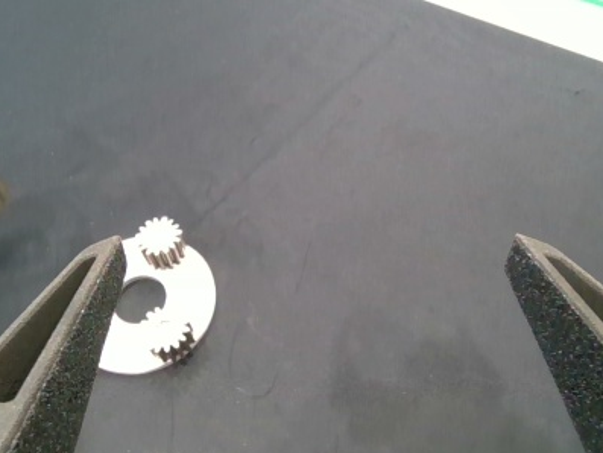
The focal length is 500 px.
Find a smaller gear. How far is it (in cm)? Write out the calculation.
Pixel: (161, 234)
Edge pixels: (154, 220), (169, 266)
Size in the image = sqrt((169 - 154)^2 + (266 - 220)^2) = 48 px
True size ≈ 4.4 cm
Depth = focal length * true size / size in the image = 500 * 4.4 / 48 = 45.8 cm
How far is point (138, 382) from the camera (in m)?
0.416
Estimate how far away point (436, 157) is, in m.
0.522
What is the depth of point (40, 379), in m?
0.080
